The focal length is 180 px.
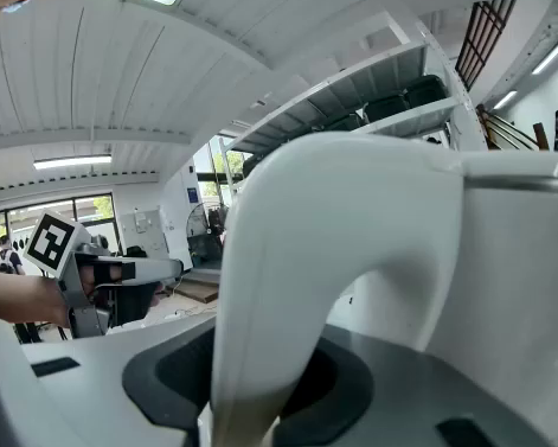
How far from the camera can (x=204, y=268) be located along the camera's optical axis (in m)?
3.826

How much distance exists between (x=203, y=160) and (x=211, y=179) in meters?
0.730

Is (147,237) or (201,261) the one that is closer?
(147,237)

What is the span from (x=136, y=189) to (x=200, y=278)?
2.874 meters

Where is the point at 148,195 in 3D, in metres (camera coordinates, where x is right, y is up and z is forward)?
(-3.366, 0.764, 3.882)

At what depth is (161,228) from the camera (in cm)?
383.5

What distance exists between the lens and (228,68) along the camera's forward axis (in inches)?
69.55

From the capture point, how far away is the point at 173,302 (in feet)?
8.672

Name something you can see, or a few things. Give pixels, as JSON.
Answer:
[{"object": "smooth white plastic kettle", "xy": [521, 280]}]

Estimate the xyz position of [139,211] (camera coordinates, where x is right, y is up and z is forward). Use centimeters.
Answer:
(-324.7, 29.2, 341.4)

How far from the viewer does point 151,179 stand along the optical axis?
13.052 ft

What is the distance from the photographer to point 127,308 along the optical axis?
0.166 m

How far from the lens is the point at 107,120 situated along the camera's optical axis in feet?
5.366

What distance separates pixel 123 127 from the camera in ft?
6.434

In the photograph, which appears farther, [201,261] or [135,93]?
[201,261]

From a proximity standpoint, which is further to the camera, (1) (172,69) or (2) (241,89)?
(2) (241,89)

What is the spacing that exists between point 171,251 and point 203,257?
859mm

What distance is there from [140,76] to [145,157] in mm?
2277
